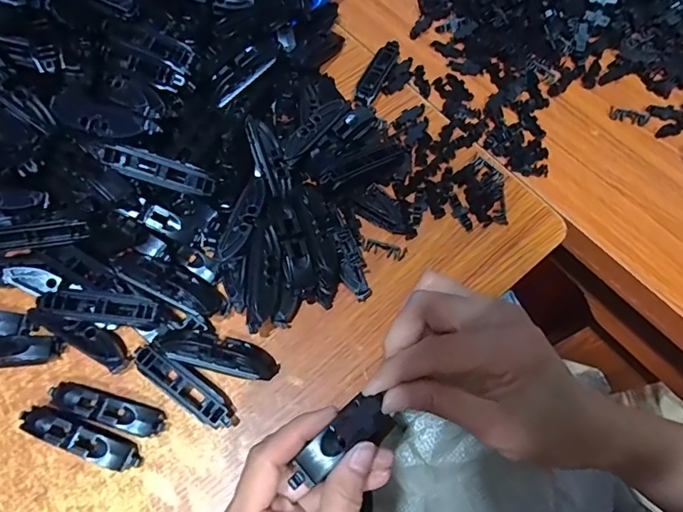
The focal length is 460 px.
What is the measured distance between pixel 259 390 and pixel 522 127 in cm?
31.9

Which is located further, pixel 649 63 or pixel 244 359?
pixel 649 63

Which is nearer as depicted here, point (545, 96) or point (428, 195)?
point (428, 195)

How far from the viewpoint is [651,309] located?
1.213 feet

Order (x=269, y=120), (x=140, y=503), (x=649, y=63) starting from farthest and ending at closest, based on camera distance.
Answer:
(x=649, y=63) > (x=269, y=120) > (x=140, y=503)

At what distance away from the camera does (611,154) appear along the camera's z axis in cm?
41.3

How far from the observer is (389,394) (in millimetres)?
222

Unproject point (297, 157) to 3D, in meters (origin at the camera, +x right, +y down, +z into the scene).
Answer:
(-0.035, -0.078, 0.368)

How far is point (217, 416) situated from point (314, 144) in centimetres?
21.7

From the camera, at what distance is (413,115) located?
411mm

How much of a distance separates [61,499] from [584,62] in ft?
1.84

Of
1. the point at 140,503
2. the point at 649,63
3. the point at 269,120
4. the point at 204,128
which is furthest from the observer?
the point at 649,63

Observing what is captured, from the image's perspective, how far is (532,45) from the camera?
1.470ft

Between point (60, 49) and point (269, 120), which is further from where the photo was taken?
point (269, 120)

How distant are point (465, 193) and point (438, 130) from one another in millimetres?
69

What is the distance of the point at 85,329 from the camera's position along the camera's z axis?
0.32m

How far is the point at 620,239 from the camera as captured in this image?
14.88 inches

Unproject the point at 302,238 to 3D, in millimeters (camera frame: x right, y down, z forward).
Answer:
(-29, -13, 338)

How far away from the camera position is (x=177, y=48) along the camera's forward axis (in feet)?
1.10

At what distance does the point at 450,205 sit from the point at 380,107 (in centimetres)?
11.9

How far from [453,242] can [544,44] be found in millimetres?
234

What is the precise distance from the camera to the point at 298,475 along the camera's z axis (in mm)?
219

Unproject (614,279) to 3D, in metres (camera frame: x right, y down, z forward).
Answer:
(0.226, 0.020, 0.381)
